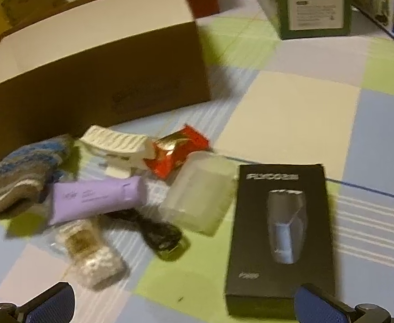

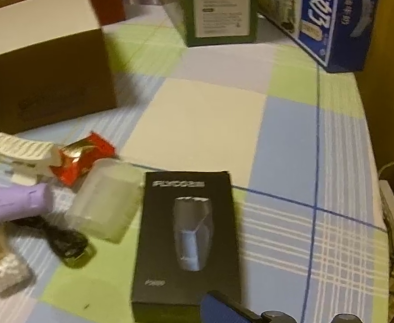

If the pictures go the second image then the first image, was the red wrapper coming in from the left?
yes
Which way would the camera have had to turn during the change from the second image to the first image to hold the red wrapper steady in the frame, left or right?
right
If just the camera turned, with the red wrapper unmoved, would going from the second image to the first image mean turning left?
yes
